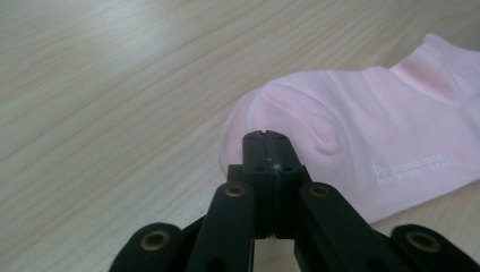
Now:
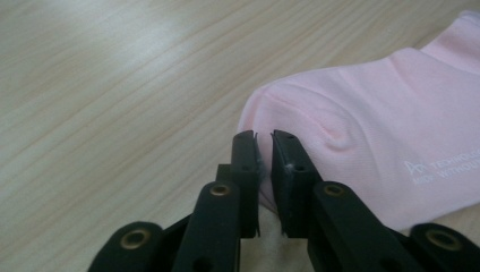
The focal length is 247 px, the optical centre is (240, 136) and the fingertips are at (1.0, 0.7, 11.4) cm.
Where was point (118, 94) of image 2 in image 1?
[115, 99]
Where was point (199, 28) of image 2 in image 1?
[199, 35]
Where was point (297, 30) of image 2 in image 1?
[293, 47]
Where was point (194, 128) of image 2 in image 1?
[192, 140]
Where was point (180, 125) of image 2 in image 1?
[179, 135]
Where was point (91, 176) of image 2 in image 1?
[89, 184]
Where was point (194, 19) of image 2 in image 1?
[193, 24]
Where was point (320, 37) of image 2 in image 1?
[314, 58]
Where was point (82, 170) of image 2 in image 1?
[79, 178]
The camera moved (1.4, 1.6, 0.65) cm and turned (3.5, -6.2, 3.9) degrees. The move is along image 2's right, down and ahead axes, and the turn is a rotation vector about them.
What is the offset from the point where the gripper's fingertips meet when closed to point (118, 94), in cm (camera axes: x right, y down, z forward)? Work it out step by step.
In image 1: (115, 99)
Lens distortion: small
With the camera's turn undone = (115, 99) rotated by (-3.5, 6.2, -3.9) degrees = (146, 123)
Parallax in y = 123 - 94 = 29 px
Pixels from centre = 123 - 136 = -13 px
Depth = (focal length * move down - pixels from centre * move ahead) / parallax = (247 * 1.6 - (-13) * 0.65) / 29 = (395.2 - (-8.45)) / 29 = 403.65 / 29 = 13.9 cm
Right of the camera = (x - centre x) * depth / focal length = (118 - 240) * 13.9 / 247 = -6.9 cm
Down from the camera = (y - centre y) * depth / focal length = (94 - 136) * 13.9 / 247 = -2.4 cm
From the fingertips = (right, down, depth) - fingertips = (-6.9, -2.4, 13.9) - (1.0, 0.7, 11.4) = (-7.9, -3.1, 2.5) cm
Between the fingers? no
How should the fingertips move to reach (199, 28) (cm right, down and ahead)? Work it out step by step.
In image 1: (199, 35)
Lens distortion: small
With the camera's turn undone = (199, 35) rotated by (-3.5, 6.2, -3.9) degrees = (221, 55)
Parallax in y = 55 - 28 = 27 px
Pixels from centre = 55 - 136 = -81 px
Depth = (focal length * move down - pixels from centre * move ahead) / parallax = (247 * 1.6 - (-81) * 0.65) / 27 = (395.2 - (-52.65)) / 27 = 447.85 / 27 = 16.6 cm
Right of the camera = (x - centre x) * depth / focal length = (199 - 240) * 16.6 / 247 = -2.8 cm
Down from the camera = (y - centre y) * depth / focal length = (28 - 136) * 16.6 / 247 = -7.3 cm
From the fingertips = (right, down, depth) - fingertips = (-2.8, -7.3, 16.6) - (1.0, 0.7, 11.4) = (-3.8, -8.0, 5.2) cm
Between the fingers? no
